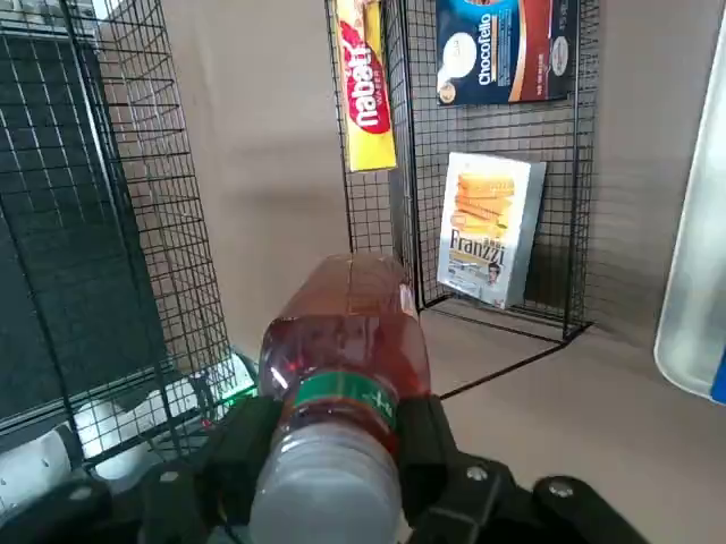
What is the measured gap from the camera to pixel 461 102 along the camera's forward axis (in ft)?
1.476

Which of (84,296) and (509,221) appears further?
(84,296)

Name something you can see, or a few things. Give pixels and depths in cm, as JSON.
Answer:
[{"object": "yellow-and-red pack", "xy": [365, 85], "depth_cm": 32.3}, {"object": "white box", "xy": [490, 227], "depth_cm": 46.6}]

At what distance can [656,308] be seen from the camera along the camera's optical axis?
41.5 cm

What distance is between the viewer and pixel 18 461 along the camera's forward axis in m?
0.887

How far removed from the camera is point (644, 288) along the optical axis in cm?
41.8

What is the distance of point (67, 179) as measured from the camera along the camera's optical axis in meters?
1.505

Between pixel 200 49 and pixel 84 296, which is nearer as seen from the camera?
pixel 200 49

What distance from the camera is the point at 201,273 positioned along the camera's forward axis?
1.237 m

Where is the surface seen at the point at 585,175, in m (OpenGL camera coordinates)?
(0.216, 0.100, -0.430)

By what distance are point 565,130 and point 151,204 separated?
131.8 centimetres

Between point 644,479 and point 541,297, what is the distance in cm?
21.9

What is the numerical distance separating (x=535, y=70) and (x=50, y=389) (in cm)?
180.3

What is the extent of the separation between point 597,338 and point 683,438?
11.9cm

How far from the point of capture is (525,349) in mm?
528

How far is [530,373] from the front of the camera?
0.533 metres

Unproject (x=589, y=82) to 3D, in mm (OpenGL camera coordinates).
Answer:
(208, 182, -406)

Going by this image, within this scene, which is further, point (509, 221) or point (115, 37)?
point (115, 37)
